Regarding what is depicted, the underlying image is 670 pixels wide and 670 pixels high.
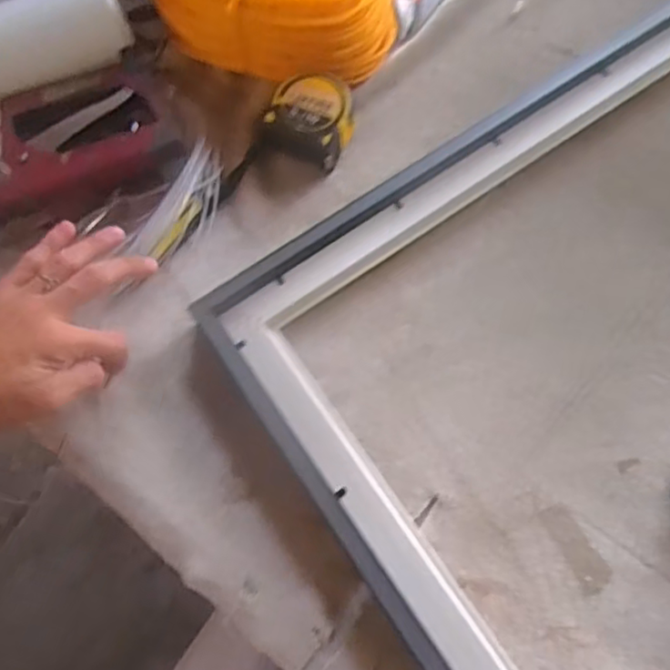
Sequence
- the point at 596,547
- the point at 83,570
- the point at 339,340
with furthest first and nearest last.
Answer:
the point at 83,570, the point at 339,340, the point at 596,547

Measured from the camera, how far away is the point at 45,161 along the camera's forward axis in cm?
45.1

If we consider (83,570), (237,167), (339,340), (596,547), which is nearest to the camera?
(596,547)

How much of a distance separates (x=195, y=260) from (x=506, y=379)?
0.25 m

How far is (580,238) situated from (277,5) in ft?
0.95

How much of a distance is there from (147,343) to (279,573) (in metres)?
0.18

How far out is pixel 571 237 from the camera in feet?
1.50

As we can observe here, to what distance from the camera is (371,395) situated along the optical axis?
42.5 centimetres

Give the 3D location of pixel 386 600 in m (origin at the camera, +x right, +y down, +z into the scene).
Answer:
(0.031, 0.157, 0.365)

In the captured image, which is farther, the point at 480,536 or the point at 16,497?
the point at 16,497

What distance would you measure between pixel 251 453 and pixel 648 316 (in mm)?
297

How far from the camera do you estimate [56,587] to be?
3.486 feet

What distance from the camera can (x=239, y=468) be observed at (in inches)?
16.14

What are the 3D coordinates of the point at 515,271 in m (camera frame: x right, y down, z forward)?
(0.135, -0.047, 0.454)

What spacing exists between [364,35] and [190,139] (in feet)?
0.53

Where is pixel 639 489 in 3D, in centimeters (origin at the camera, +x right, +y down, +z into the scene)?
(19.6, 9.9, 39.3)

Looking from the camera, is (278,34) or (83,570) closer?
(278,34)

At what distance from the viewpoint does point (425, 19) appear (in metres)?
0.54

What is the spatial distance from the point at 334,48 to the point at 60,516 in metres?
0.98

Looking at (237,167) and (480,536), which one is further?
(237,167)

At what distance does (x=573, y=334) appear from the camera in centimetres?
43.5

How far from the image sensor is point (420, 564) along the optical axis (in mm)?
372

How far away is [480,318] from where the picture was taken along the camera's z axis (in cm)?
44.6
